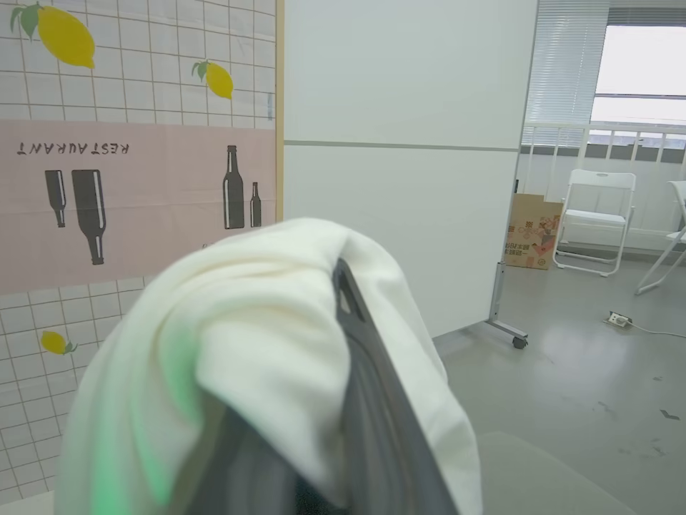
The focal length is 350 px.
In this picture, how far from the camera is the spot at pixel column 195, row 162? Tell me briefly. The distance between the lens and the spot at pixel column 195, row 162 is 605 millimetres.
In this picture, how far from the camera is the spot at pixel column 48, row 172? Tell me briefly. The distance between the lens and the spot at pixel column 48, row 172 is 498 millimetres.
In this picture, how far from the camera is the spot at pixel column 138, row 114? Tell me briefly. The distance between the lens and the spot at pixel column 138, row 114 is 535 millimetres.
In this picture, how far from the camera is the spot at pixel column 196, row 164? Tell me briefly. The distance between the lens and the spot at pixel column 196, row 164 is 607 millimetres.
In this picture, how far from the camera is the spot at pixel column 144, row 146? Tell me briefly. The distance between the lens and the spot at pixel column 144, row 146 is 558 millimetres.
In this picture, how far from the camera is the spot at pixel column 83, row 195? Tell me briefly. The distance between the lens and the spot at pixel column 83, row 195 is 523 millimetres.
